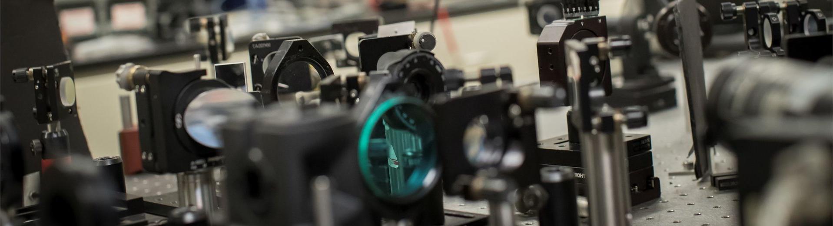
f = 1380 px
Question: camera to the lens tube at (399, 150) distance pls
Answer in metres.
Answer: Depth: 0.713 metres.

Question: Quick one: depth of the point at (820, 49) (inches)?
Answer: It's about 26.6 inches away.

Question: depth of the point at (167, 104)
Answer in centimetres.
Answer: It's roughly 71.4 centimetres from the lens.

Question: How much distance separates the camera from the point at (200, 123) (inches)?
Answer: 28.1 inches.

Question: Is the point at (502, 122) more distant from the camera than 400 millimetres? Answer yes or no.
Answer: yes

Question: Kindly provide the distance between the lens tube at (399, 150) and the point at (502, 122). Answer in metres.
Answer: Straight line: 0.060 metres.

